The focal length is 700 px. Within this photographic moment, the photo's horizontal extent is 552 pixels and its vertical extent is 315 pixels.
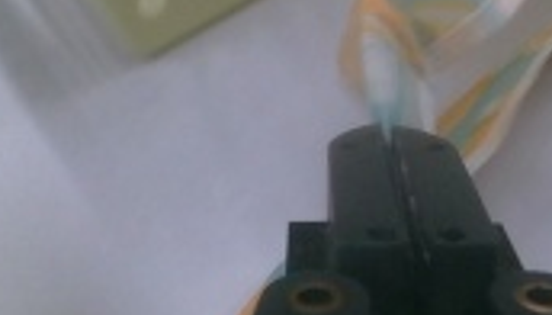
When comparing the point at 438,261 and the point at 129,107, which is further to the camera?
the point at 129,107

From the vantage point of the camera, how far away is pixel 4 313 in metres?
0.186

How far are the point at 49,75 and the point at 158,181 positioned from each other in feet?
0.206

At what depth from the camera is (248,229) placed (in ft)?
0.600

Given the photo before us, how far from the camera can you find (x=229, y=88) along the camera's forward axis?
21.3cm

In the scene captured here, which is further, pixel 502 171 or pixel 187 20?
pixel 187 20

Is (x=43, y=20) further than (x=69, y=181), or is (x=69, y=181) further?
(x=43, y=20)

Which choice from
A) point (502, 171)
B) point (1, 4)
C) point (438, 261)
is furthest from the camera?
point (1, 4)

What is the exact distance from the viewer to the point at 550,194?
17.1 centimetres

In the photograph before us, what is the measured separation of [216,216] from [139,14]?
0.221 feet

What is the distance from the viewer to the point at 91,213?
197 millimetres

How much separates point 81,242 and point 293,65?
8.0 centimetres

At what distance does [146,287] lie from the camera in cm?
18.0

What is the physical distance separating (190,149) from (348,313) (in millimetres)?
139

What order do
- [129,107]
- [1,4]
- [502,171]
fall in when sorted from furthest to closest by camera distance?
[1,4] → [129,107] → [502,171]

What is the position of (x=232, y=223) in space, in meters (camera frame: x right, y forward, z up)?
(-0.011, 0.185, -0.017)

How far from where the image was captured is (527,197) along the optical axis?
172mm

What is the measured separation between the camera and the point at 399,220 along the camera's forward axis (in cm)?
8.3

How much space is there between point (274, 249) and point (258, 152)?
31 mm

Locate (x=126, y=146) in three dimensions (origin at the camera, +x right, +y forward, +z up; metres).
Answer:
(-0.043, 0.208, 0.003)

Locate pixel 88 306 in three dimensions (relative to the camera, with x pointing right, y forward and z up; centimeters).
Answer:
(-4.7, 18.1, -3.8)

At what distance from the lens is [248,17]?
22.8 cm

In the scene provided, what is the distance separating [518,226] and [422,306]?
0.329ft
